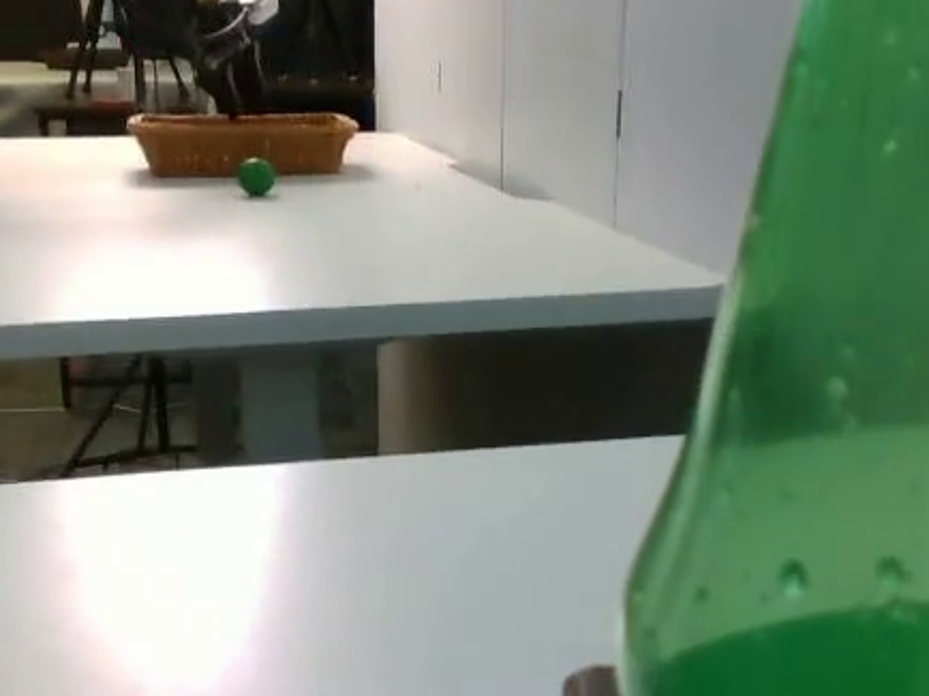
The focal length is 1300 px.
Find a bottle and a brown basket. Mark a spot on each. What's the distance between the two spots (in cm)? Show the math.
Bottle: at (867, 667), depth ≈ 7.7 cm
Brown basket: at (183, 144), depth ≈ 166.2 cm
Offset in the image plane ≈ 48.2 cm
Depth offset = 166.2 − 7.7 = 158.5 cm
Total distance = √(offset in the image plane² + depth offset²) = √(48.2² + 158.5²) = 165.7 cm
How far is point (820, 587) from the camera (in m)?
0.079
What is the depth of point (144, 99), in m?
3.403
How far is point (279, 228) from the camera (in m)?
1.287
